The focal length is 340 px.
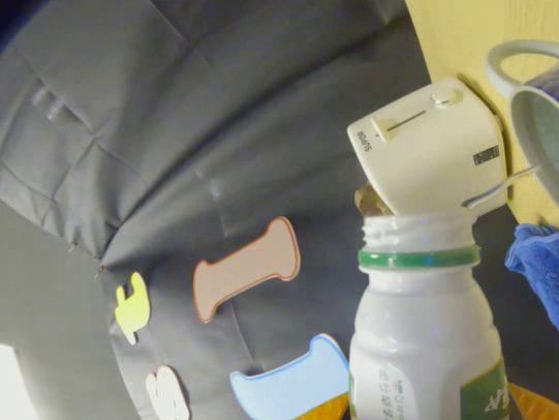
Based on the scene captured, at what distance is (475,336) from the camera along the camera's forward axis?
75 mm

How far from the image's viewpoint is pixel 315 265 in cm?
65.3

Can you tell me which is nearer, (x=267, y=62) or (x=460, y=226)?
(x=460, y=226)

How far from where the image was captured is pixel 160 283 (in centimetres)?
93.0

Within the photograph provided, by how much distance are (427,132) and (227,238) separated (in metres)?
0.591

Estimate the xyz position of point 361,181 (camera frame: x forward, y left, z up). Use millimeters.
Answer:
(684, -168, 68)

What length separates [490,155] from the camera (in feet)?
1.098

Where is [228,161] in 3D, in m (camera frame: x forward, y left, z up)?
(0.905, 0.146, 0.145)

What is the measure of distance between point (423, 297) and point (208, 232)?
0.835 m

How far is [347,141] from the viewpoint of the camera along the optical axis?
74.7 cm

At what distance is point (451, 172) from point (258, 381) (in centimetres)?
57.4

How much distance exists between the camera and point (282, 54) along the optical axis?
781 mm

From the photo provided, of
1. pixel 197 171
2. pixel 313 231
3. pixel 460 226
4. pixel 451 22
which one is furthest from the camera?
pixel 197 171

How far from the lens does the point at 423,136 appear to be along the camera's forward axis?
351mm

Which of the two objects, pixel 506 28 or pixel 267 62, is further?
pixel 267 62

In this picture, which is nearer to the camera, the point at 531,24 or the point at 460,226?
the point at 460,226

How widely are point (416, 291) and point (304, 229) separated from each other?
24.58 inches

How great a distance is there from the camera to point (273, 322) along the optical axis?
65.1 centimetres

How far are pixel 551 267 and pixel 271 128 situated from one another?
0.718 meters

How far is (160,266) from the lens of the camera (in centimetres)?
96.0

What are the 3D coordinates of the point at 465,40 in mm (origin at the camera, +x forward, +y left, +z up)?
(277, -169, 215)

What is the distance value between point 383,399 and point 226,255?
29.39 inches

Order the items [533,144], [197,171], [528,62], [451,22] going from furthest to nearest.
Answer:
[197,171] → [451,22] → [528,62] → [533,144]
